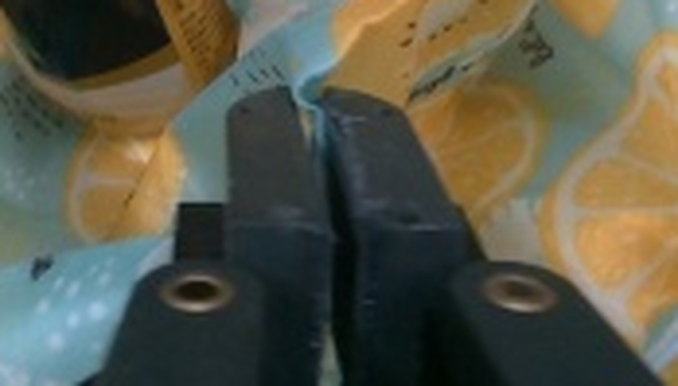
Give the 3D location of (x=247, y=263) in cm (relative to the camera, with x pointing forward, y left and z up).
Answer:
(7.5, 0.8, -0.6)

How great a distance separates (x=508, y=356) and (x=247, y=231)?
0.024 m

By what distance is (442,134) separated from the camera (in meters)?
0.149

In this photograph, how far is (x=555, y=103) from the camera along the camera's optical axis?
0.468ft

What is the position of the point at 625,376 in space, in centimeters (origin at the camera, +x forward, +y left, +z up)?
(6.3, -2.0, -1.2)

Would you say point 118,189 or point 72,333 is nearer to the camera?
point 72,333

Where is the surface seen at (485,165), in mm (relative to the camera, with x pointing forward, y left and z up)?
(147, -24, 5)

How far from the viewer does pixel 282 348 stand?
0.077 meters

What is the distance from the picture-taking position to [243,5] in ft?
0.507

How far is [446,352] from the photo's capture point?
0.073 meters

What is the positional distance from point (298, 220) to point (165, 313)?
15mm

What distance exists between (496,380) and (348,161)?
29mm

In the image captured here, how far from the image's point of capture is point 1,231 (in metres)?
0.168

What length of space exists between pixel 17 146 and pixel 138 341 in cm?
13.5

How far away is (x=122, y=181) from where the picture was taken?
18.4 centimetres

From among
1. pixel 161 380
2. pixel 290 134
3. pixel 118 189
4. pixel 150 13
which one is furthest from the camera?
pixel 118 189

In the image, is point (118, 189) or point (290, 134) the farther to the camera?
point (118, 189)

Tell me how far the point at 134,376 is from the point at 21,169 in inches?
5.38

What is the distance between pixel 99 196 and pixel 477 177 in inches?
3.32

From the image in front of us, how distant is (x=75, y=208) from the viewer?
0.183 meters

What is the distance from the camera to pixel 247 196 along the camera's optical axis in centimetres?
7.8

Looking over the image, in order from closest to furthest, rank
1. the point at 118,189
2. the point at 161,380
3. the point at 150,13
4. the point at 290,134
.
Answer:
1. the point at 161,380
2. the point at 290,134
3. the point at 150,13
4. the point at 118,189
